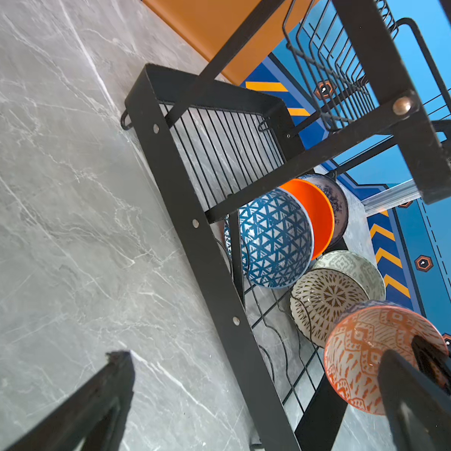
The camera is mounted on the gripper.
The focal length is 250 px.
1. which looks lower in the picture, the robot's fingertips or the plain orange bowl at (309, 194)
The robot's fingertips.
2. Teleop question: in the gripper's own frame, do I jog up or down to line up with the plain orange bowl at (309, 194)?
Down.
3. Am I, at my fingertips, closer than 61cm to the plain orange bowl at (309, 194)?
Yes.
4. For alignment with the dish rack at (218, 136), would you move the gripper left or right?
Left.
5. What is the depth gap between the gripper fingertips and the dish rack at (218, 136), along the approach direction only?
352mm.
